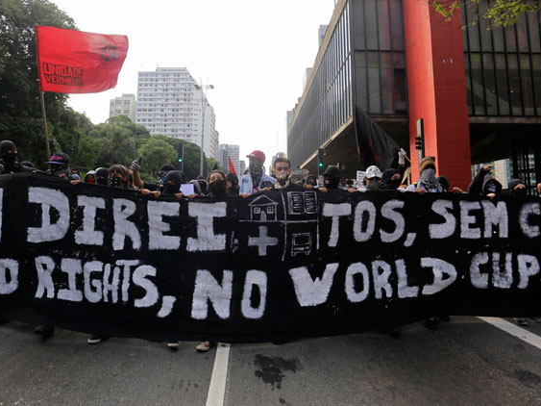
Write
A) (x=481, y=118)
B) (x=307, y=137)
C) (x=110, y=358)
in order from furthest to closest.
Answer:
(x=307, y=137) → (x=481, y=118) → (x=110, y=358)

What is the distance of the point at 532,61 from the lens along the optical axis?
16.8 m

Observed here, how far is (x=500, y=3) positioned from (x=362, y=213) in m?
9.76

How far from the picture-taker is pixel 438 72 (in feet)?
49.7

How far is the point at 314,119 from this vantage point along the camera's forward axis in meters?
34.5

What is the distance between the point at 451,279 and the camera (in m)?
3.17

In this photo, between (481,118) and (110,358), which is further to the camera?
(481,118)

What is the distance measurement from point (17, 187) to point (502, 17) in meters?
12.2

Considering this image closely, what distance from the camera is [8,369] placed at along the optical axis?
268 centimetres

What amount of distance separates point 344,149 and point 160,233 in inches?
975

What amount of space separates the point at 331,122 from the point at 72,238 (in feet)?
81.5

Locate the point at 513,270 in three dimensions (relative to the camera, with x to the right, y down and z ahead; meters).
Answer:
(2.76, 0.77, 3.22)

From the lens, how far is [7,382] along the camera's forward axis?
2.49m

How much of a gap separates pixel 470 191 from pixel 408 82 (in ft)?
54.0

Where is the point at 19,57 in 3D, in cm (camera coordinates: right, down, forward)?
(-1516, -880, 1775)

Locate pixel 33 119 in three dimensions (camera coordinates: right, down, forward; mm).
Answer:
(-13830, -4845, 17096)

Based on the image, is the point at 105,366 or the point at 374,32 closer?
the point at 105,366

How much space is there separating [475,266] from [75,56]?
828 cm

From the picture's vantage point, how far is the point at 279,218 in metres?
3.18

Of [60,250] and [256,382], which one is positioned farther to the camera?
[60,250]

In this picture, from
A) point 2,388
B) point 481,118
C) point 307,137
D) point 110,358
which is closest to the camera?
point 2,388

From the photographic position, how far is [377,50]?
18.4m

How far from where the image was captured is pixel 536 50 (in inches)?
664
